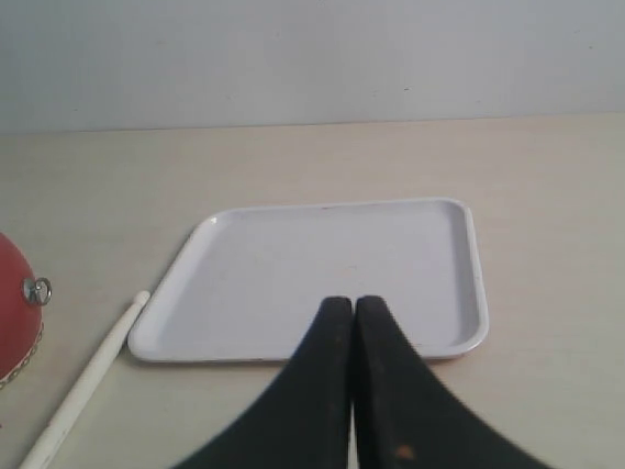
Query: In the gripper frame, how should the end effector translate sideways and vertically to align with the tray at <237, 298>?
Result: 8.8 cm to the left, then 16.4 cm down
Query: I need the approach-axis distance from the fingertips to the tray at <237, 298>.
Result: 27.8 cm
